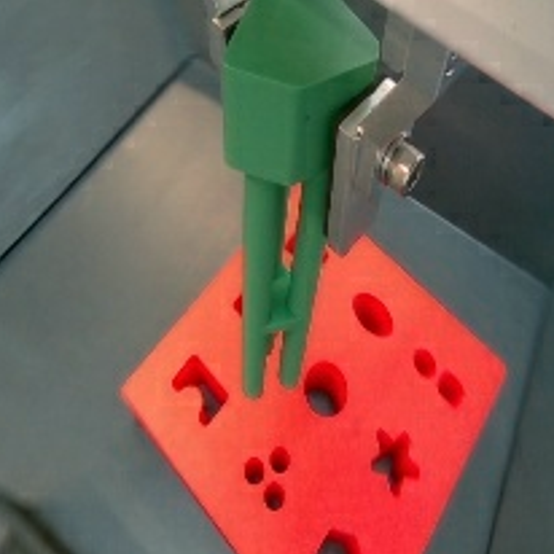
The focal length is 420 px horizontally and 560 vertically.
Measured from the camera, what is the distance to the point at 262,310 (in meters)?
0.18

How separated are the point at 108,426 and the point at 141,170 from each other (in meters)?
0.22

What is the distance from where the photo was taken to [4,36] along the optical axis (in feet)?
1.41

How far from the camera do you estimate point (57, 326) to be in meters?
0.41

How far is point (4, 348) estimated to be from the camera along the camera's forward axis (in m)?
0.40

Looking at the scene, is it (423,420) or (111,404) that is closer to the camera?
(423,420)

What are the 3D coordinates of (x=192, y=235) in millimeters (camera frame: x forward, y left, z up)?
(456, 92, 34)

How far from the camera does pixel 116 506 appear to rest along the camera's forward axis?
13.80 inches

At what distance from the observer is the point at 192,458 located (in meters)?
0.32

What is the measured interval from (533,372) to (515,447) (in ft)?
0.21

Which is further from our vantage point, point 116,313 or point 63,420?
point 116,313

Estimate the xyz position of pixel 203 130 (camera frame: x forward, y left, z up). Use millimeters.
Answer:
(516, 92, 137)

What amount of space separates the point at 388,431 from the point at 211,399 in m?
0.15

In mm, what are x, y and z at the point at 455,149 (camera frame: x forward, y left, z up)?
(440, -190, 102)

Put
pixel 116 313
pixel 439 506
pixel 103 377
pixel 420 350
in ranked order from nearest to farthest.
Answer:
pixel 439 506
pixel 420 350
pixel 103 377
pixel 116 313

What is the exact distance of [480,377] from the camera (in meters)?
0.35

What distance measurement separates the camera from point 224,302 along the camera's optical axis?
1.219ft

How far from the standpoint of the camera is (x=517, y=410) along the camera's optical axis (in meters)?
0.40

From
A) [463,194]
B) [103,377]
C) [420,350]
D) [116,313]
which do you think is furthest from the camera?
[463,194]

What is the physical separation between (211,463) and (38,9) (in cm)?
41.2

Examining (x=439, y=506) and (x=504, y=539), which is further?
(x=504, y=539)

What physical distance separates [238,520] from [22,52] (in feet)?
1.38

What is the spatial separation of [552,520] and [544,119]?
0.26 meters
